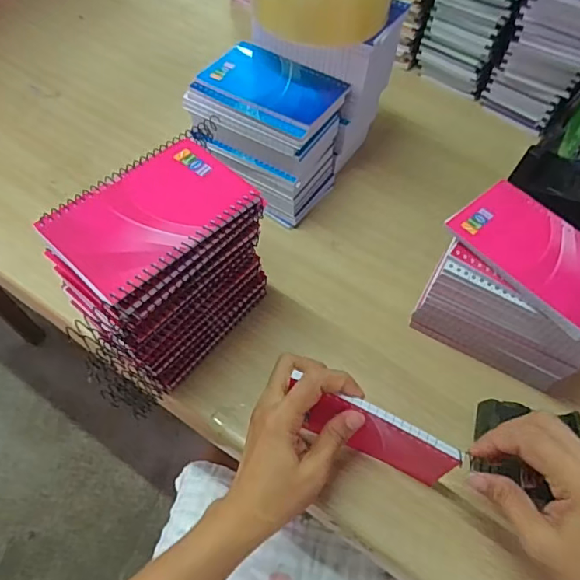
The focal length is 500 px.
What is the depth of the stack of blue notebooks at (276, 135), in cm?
53.5
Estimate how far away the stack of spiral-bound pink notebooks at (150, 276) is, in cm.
40.7
